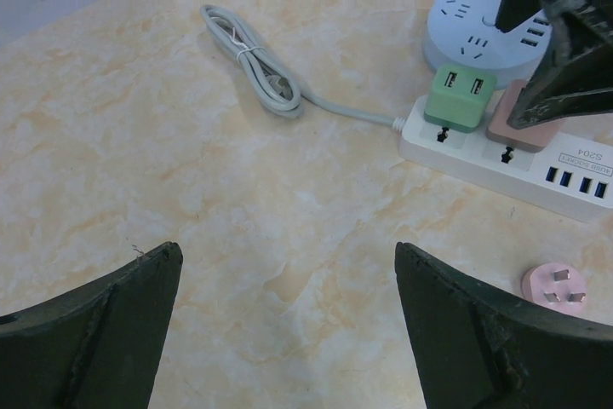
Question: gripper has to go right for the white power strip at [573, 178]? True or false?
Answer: True.

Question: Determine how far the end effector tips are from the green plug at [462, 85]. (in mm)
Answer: 190

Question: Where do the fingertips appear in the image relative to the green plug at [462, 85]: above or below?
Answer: Below.

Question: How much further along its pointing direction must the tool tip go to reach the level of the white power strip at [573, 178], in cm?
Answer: 10.1

